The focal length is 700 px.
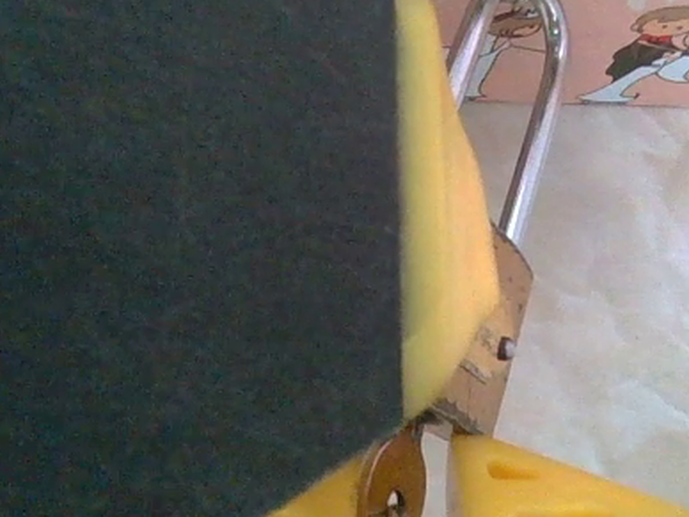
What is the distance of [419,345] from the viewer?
50mm

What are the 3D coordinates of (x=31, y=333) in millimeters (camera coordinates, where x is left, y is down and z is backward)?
(15, 3, -34)

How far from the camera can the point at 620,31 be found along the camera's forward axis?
130 mm

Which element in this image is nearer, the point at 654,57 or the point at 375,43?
the point at 375,43

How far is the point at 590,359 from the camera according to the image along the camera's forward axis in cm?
14.6

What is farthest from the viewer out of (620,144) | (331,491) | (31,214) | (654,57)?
(620,144)

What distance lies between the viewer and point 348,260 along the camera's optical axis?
0.154 feet

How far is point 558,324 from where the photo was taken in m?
0.148

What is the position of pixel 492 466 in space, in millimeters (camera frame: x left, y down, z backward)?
(-17, 24, -80)

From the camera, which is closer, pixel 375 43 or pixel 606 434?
pixel 375 43

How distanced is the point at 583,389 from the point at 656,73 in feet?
0.235

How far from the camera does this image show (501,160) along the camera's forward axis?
0.158 metres

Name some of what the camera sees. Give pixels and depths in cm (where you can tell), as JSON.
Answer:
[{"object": "key", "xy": [393, 496]}, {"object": "padlock", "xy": [491, 343], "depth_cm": 8.7}]

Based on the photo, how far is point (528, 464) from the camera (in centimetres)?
8.1

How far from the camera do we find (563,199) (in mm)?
157

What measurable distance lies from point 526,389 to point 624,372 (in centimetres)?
2.2

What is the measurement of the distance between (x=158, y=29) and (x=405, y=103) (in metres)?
0.020

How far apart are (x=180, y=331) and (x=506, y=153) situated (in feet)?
0.432
